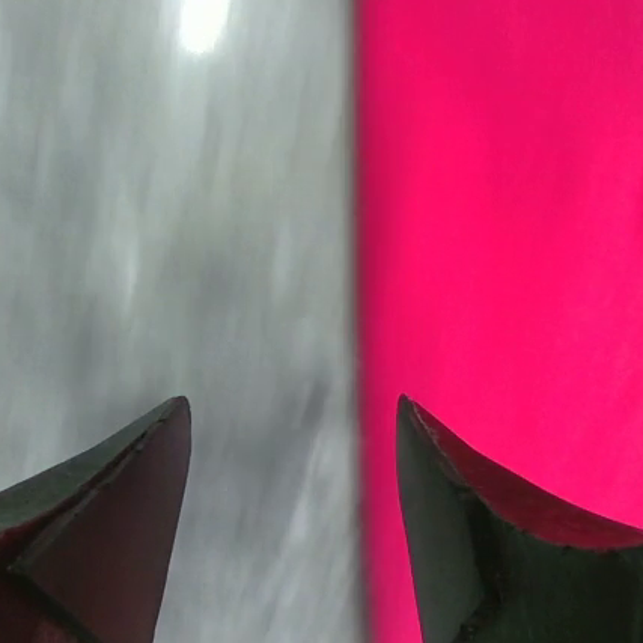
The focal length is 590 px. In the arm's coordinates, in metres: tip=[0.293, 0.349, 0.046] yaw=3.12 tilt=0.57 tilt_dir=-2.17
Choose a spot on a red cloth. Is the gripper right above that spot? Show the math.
Red cloth: at (568, 235)
Spot straight below the gripper: (260, 361)
Gap right in the image ≈ 0.101 m
Gap up in the image ≈ 0.031 m
Image right, in the arm's axes = (cos(yaw), sin(yaw)) = (cos(3.12), sin(3.12)) = (-1.000, 0.022)
Image up, in the arm's axes = (-sin(yaw), cos(yaw)) = (-0.022, -1.000)
Move = gap right · image right + gap up · image up = 0.101 · (-1.000, 0.022) + 0.031 · (-0.022, -1.000) = (-0.102, -0.029) m
Target = tip + move = (0.293, 0.349) + (-0.102, -0.029) = (0.191, 0.320) m
Distance to move = √((-0.102)² + (-0.029)²) = 0.106 m
Lined up (within 0.02 m)? 0.106 ≥ 0.02, so no
